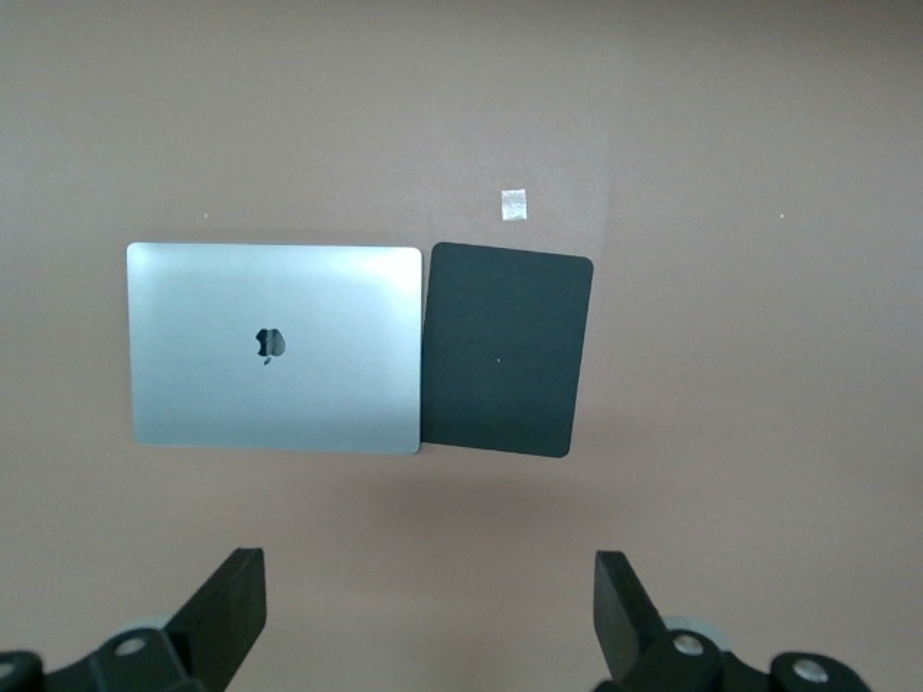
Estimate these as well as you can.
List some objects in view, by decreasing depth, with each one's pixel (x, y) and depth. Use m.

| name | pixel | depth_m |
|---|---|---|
| silver laptop | [263, 346] | 0.573 |
| black mouse pad | [504, 332] | 0.567 |
| small white sticker | [514, 202] | 0.552 |

